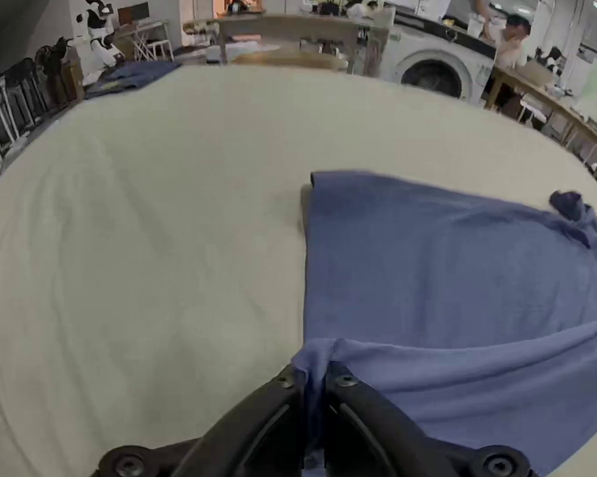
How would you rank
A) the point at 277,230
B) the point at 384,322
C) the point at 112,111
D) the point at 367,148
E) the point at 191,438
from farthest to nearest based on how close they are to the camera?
the point at 112,111
the point at 367,148
the point at 277,230
the point at 384,322
the point at 191,438

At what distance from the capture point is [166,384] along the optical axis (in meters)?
0.135

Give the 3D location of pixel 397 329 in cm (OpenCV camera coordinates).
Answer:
(7.2, 6.6, 16.8)

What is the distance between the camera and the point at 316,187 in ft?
0.750

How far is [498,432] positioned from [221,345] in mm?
207

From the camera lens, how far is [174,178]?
26.7 cm

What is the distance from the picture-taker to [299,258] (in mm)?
208

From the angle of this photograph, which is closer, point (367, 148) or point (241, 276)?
point (241, 276)

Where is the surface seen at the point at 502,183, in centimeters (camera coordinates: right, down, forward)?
(34.0, -9.9, 32.9)

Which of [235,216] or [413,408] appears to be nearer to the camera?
[413,408]

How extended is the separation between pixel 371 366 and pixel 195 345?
0.117m

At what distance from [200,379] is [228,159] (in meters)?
0.243

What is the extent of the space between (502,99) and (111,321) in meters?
2.495

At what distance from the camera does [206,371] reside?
14.5 cm

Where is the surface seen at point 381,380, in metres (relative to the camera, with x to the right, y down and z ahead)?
(0.048, 0.083, 0.127)

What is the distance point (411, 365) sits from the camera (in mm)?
131

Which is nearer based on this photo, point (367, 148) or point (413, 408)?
point (413, 408)

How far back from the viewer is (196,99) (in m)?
0.439

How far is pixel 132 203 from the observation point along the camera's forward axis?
0.238 meters

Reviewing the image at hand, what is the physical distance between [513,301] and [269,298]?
229 mm

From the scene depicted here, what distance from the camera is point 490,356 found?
0.130 m

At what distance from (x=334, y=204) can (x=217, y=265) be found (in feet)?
0.379

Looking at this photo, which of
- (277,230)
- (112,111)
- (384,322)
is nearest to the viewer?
(384,322)
